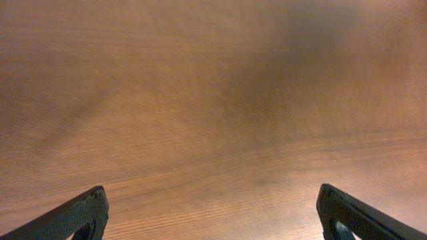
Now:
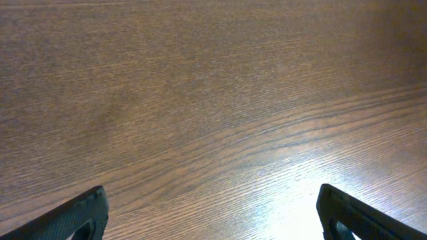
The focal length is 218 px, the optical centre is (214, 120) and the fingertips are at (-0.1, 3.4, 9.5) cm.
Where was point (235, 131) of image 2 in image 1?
[257, 153]
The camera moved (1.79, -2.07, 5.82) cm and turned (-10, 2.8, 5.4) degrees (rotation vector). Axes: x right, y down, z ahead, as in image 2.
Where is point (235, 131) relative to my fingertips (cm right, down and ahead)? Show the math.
In image 1: (257, 153)
Lens distortion: small
With the camera's turn undone = (257, 153) rotated by (10, -2.8, -5.4) degrees = (247, 111)
Disparity in y = 111 - 131 = -20 px
Pixels from centre = 111 - 120 = -9 px
Depth = (focal length * move down - pixels from centre * move ahead) / disparity = (218 * (-2.07) - (-9) * 5.82) / (-20) = (-451.26 - (-52.38)) / (-20) = -398.88 / (-20) = 19.9 cm
Right of the camera = (x - centre x) * depth / focal length = (235 - 214) * 19.9 / 218 = 1.9 cm
Down from the camera = (y - centre y) * depth / focal length = (131 - 120) * 19.9 / 218 = 1.0 cm
Offset = (right, down, depth) - fingertips = (1.9, 1.0, 19.9) - (-0.1, 3.4, 9.5) = (2.0, -2.4, 10.4) cm
Is that point where the fingertips would close? no
